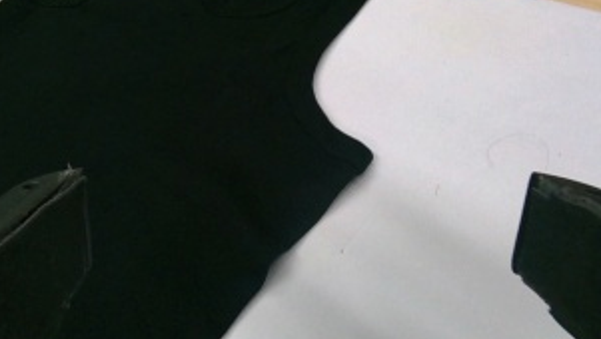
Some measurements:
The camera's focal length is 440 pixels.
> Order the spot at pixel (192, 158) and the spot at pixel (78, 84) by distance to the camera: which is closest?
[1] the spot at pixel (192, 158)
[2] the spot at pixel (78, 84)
1
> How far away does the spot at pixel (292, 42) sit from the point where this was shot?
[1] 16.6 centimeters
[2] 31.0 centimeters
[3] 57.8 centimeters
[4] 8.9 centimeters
2
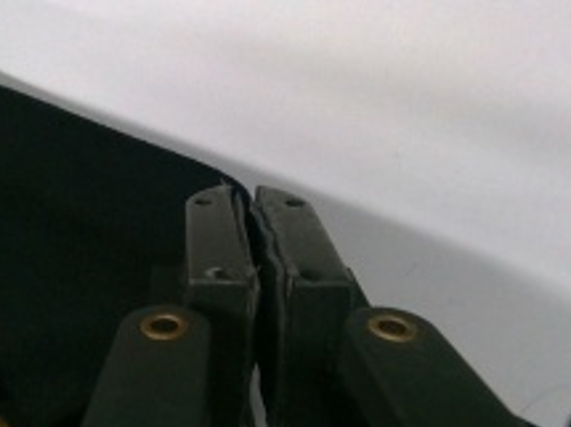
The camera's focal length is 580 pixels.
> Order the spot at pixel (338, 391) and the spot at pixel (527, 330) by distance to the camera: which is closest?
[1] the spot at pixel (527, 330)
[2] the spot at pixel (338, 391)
2
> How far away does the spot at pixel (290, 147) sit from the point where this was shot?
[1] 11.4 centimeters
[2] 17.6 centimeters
2
